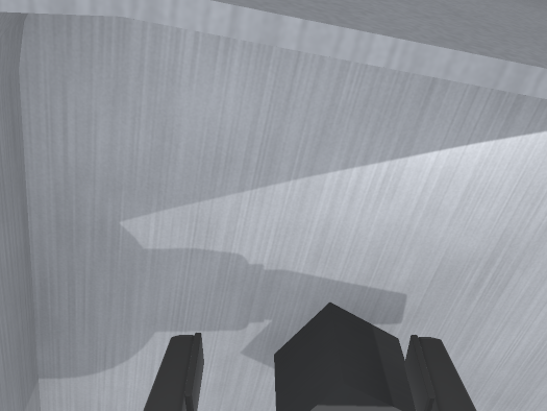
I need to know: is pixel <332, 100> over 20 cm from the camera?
No.

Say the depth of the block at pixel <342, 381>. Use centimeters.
13.9 cm.

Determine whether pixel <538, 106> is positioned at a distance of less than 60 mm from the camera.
No.

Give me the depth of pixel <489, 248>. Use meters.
0.152 m.

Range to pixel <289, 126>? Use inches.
5.0 in.

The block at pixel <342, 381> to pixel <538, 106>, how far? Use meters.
0.087 m.

